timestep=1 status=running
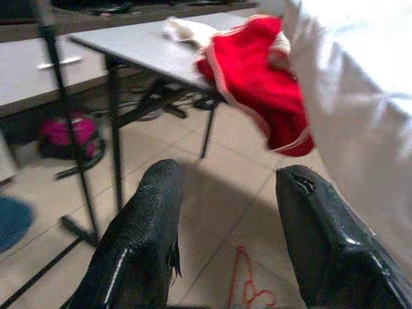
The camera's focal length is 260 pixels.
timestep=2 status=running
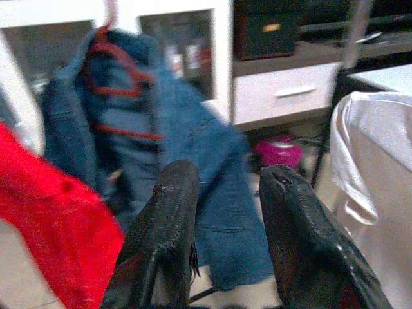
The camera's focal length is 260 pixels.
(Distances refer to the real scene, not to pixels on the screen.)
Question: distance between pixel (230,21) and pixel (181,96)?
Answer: 71.4 centimeters

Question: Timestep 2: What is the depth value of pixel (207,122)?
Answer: 27.5 centimeters

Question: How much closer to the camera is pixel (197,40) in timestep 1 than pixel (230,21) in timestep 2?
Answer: 25.0 centimeters

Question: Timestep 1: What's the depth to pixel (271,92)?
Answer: 39.0 centimeters

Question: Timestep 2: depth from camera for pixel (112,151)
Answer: 38.6 centimeters

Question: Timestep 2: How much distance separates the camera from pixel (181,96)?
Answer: 27.2 centimeters

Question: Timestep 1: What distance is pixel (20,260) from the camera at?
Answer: 88.6 centimeters

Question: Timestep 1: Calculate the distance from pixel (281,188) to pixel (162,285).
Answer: 4.9 centimeters

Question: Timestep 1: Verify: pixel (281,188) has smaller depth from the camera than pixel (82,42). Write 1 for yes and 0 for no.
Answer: 1

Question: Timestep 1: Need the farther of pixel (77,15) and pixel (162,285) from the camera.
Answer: pixel (77,15)

